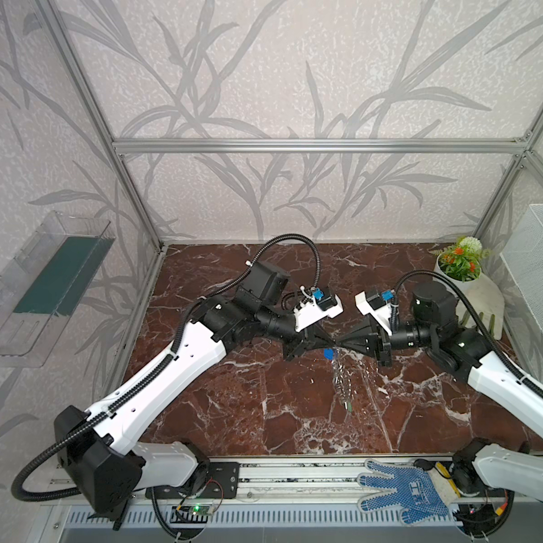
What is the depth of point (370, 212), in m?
1.20
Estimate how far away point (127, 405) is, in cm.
41.6
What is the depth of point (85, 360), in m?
0.88
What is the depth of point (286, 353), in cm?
60.9
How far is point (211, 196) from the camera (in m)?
1.13
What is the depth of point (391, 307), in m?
0.61
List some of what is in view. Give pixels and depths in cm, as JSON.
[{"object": "blue dotted work glove", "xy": [430, 495], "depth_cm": 71.8}, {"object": "green circuit board", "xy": [199, 509], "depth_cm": 71.7}]
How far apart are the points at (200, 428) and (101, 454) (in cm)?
48.9
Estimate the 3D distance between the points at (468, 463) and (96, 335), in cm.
95.9
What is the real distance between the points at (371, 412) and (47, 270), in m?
0.83
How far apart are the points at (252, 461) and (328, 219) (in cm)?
79.7
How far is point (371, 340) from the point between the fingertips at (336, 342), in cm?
7.4
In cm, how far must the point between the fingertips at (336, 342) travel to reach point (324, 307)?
11.6
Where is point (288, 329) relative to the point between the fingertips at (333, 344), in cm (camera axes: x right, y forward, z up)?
-8.8, -6.8, 4.1
